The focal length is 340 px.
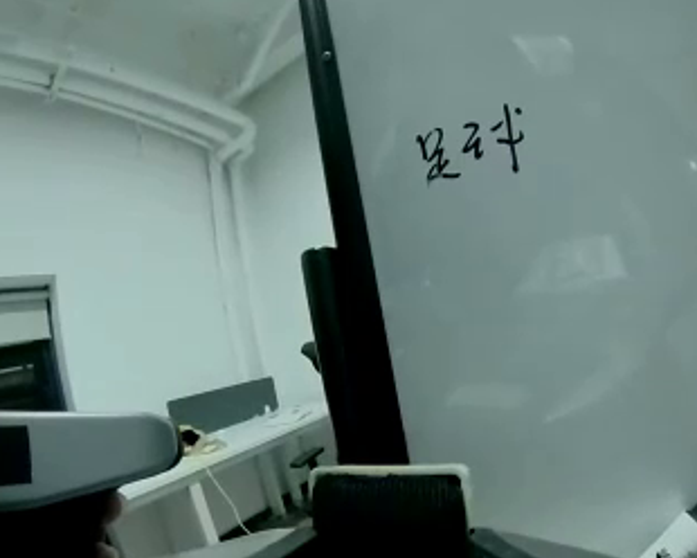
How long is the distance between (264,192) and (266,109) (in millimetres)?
725

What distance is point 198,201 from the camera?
2557 millimetres

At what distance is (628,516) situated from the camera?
0.08 metres

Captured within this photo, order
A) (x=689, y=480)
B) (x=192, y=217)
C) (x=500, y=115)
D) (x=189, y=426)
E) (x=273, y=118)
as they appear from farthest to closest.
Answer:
(x=273, y=118) > (x=192, y=217) > (x=189, y=426) > (x=500, y=115) > (x=689, y=480)

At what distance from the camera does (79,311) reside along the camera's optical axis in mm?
1714

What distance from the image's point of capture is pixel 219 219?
8.544 feet

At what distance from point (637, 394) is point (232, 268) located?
2.66 m

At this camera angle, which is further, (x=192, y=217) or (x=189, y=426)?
(x=192, y=217)

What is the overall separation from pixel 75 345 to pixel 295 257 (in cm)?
147.4

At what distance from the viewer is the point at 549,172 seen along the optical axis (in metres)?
0.12

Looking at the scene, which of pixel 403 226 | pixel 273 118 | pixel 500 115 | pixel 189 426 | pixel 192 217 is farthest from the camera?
pixel 273 118

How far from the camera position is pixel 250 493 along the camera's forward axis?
2.13 m

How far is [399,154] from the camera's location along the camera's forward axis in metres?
0.16

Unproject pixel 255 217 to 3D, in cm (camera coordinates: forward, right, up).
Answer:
(270.2, -71.9, 48.9)

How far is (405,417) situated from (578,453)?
0.08m

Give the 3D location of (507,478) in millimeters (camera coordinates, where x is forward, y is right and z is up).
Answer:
(118, 68, -83)

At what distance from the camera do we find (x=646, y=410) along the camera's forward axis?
0.09 m

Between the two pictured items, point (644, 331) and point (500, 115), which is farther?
point (500, 115)

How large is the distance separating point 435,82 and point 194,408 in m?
2.17

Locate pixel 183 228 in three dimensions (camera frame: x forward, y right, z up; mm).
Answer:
(2394, -1161, 390)

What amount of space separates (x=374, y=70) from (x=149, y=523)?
223.0 cm

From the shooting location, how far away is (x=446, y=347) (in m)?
0.14

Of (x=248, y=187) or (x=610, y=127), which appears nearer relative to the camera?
(x=610, y=127)
